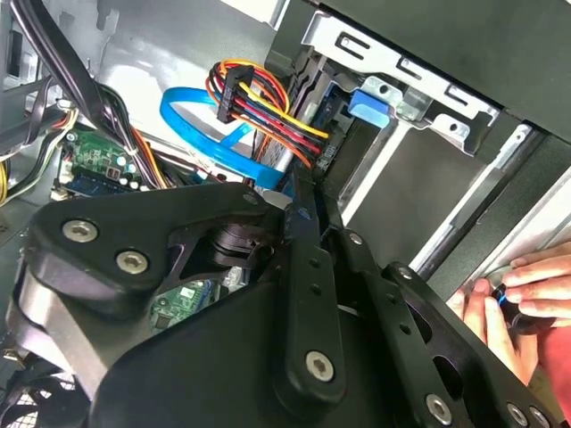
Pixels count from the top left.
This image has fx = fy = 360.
the spot at (397, 293) vs the spot at (166, 400), which is further away Answer: the spot at (397, 293)
Can you tell me which is farther away, the spot at (440, 96) or the spot at (117, 52)? Answer: the spot at (117, 52)
Verify: the spot at (355, 199) has smaller depth from the camera than the spot at (365, 53). Answer: no
Find the real distance, not the image one, between the spot at (365, 53) and the spot at (117, 52). Answer: 22.9 cm
